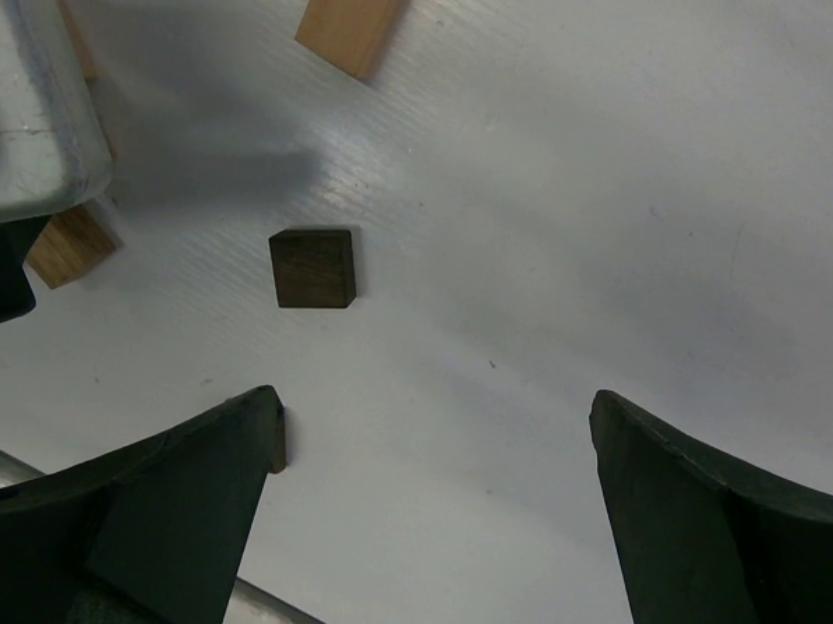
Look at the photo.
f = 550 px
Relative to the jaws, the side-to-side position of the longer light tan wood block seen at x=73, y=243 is 15.5 cm left.
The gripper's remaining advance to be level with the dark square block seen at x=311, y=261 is 8.0 cm.
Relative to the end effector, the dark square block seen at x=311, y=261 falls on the left.
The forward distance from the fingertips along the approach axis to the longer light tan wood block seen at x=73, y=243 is 9.2 cm.
